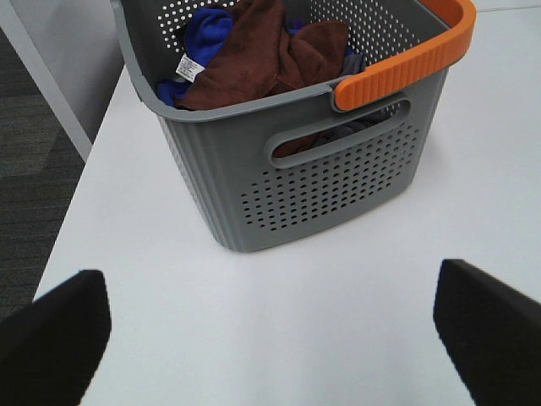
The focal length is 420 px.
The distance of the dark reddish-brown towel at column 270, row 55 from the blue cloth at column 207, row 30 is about 5 inches.
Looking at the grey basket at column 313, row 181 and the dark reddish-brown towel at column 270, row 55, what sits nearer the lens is the grey basket.
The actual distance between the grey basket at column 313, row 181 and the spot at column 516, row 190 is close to 9 inches.
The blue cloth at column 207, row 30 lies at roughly 22 inches from the camera.
